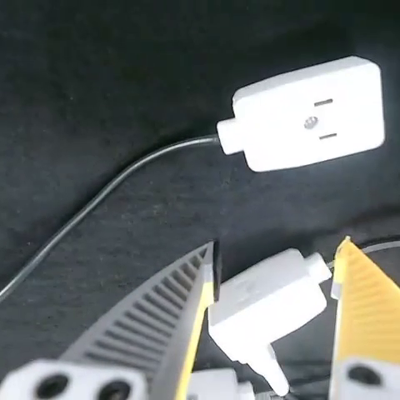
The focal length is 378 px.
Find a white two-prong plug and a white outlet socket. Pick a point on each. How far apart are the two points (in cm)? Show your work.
White two-prong plug: pixel (268, 301), depth: about 16.3 cm
White outlet socket: pixel (310, 117), depth: about 12.8 cm
Offset across the image: about 7.3 cm
Depth offset = 16.3 - 12.8 = 3.5 cm
Straight-line distance = sqrt(offset across the image^2 + depth offset^2) = sqrt(7.3^2 + 3.5^2) = 8.1 cm
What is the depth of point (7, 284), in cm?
17.7
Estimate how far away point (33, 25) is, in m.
0.13
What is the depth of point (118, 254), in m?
0.17
